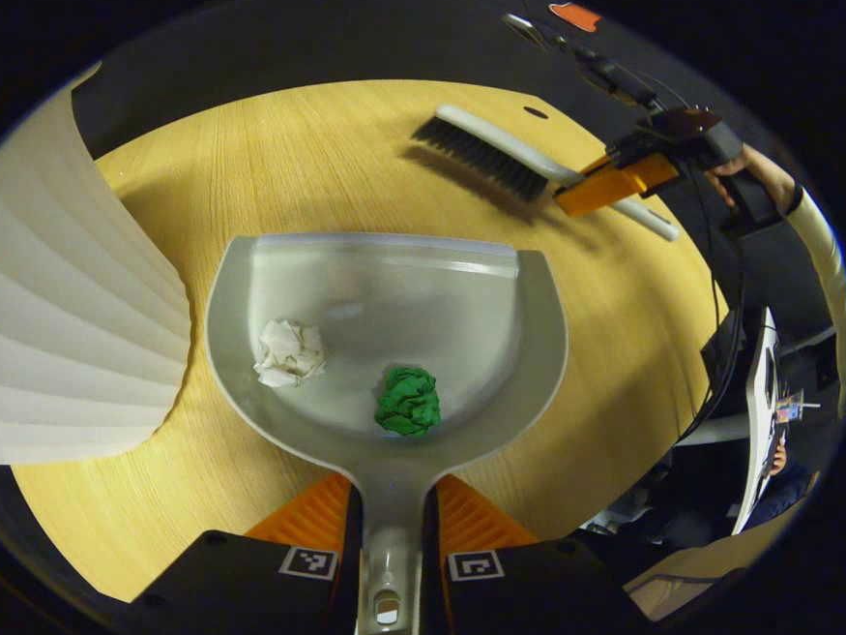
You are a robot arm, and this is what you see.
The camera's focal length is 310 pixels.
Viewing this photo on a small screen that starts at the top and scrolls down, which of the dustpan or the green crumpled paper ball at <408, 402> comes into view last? the green crumpled paper ball
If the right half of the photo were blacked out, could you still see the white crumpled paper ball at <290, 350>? yes
